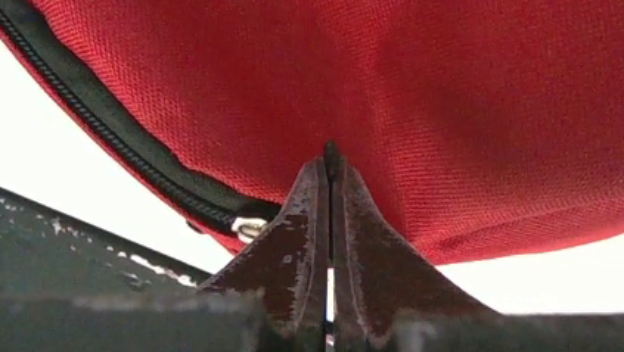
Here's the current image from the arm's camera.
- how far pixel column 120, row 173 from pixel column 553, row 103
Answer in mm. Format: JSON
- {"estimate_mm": 221}
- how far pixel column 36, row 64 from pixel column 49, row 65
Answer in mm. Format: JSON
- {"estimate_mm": 4}
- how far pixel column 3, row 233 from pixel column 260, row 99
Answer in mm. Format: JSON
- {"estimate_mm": 251}
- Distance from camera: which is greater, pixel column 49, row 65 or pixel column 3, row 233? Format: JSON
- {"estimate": "pixel column 3, row 233"}
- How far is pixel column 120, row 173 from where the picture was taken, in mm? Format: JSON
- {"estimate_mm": 314}
